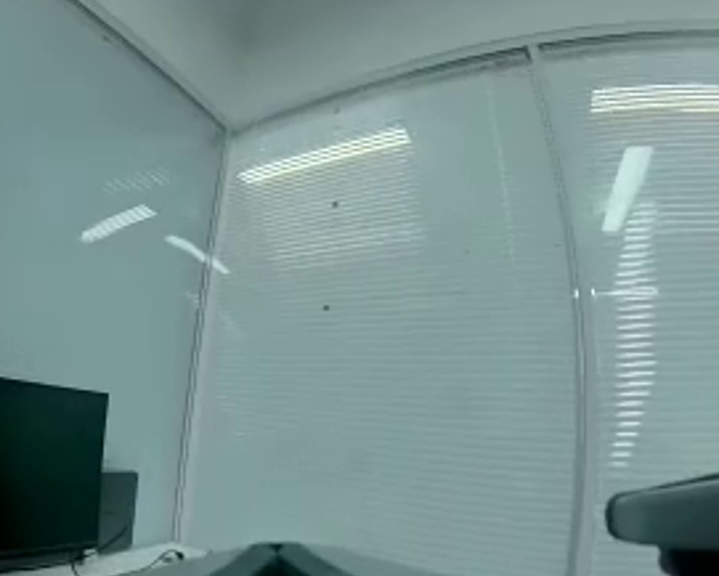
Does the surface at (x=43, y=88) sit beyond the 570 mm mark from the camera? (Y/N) Y
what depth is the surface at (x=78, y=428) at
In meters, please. Around 0.698 m
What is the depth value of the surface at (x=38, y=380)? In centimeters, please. Around 77.3 cm
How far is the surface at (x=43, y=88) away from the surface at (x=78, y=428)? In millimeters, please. Around 946 mm
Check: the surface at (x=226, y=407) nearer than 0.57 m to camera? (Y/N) N
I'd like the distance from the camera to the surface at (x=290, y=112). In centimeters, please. Around 157.7 cm
